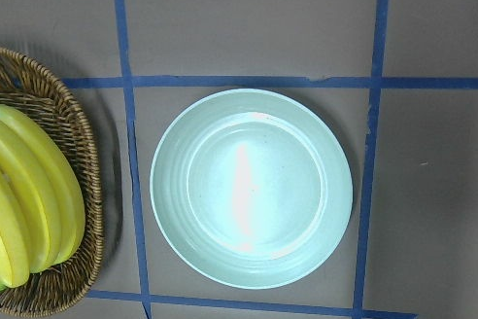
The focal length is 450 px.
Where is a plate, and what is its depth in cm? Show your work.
Position in the image: (251, 180)
Opposite edges: (178, 115), (323, 261)
Span in pixels = sqrt((323 - 178)^2 + (261 - 115)^2) = 206 px
True span ≈ 19.6 cm
Distance from the camera = focal length * true span / span in pixels = 450 * 19.6 / 206 = 42.8 cm
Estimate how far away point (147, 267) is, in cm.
50.4
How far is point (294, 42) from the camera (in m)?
0.41
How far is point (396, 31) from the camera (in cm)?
39.7
